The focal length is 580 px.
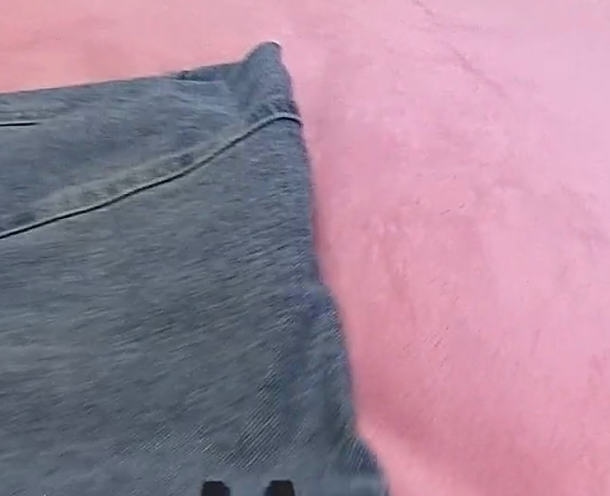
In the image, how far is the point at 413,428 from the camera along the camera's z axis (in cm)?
15.4

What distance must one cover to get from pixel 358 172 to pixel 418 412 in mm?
99

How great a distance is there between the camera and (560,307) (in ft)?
0.60

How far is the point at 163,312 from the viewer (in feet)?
0.57

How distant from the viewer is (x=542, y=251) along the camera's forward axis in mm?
200

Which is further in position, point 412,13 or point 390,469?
point 412,13

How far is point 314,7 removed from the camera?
0.33 m

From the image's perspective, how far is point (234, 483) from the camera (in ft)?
0.46

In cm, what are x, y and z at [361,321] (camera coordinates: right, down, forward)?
(1.8, 2.2, 17.7)

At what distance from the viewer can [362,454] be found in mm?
143

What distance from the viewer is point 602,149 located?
246 millimetres

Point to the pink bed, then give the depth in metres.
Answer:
[571, 173], 0.232 metres

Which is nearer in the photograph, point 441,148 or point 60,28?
point 441,148

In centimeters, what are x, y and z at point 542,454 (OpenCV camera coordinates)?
(7.0, 5.7, 14.9)

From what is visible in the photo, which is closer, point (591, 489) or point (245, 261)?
point (591, 489)

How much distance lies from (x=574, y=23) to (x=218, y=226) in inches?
11.84

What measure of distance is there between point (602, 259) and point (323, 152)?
0.12m

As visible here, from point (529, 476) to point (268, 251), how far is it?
0.11 m
